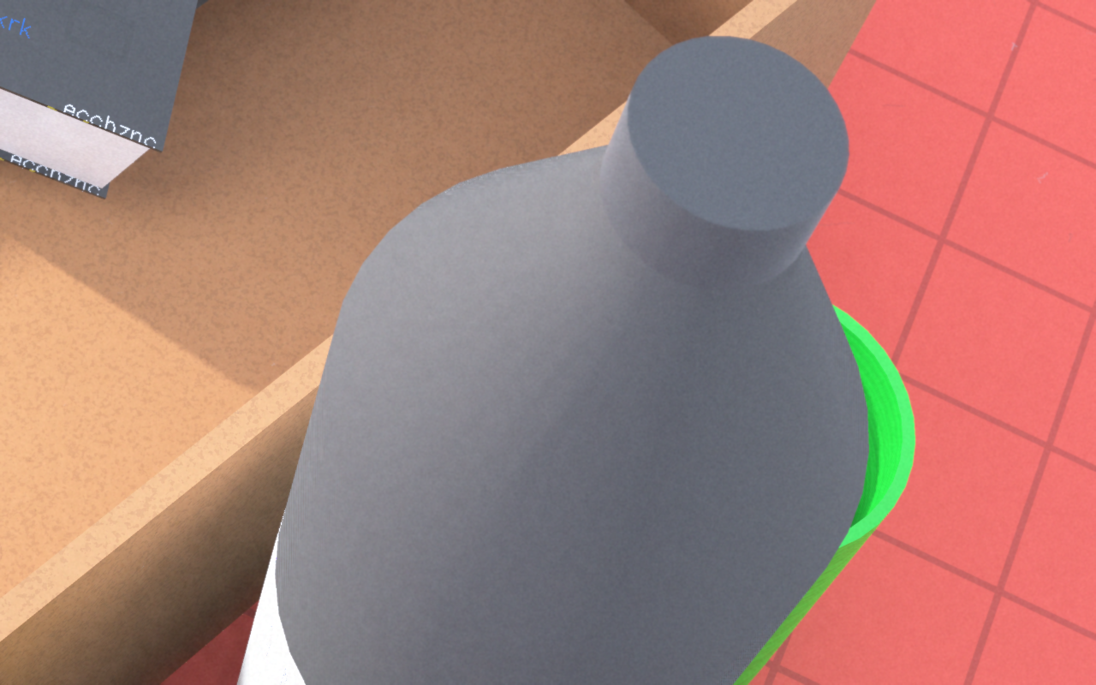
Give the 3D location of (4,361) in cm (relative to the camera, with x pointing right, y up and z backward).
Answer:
(-13.9, -0.5, -61.3)

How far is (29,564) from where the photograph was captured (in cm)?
58.9

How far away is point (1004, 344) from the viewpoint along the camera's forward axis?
683 mm

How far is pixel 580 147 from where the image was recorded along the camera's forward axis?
1.766 feet

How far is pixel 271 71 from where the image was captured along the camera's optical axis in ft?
2.20

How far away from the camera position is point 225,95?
66.4 centimetres

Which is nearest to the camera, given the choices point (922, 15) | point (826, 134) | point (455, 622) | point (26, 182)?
point (826, 134)

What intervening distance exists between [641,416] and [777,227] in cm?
4.1

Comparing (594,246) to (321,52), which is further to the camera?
(321,52)

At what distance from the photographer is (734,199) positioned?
307mm

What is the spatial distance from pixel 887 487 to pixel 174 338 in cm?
19.9

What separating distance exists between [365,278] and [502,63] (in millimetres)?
319

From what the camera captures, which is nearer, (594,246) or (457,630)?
(594,246)

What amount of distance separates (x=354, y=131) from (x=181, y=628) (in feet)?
0.55

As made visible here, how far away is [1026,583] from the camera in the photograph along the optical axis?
648 mm

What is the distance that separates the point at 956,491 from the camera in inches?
25.86

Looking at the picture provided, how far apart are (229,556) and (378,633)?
0.17 metres

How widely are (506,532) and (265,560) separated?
9.22 inches

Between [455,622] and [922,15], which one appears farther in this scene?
[922,15]

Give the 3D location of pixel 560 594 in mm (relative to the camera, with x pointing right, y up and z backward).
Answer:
(2, -37, -353)

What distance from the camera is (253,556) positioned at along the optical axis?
56.2cm

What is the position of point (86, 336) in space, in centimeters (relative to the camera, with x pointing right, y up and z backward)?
(-11.9, 0.2, -62.1)

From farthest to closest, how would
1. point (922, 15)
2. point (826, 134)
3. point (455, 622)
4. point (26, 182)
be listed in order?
1. point (922, 15)
2. point (26, 182)
3. point (455, 622)
4. point (826, 134)
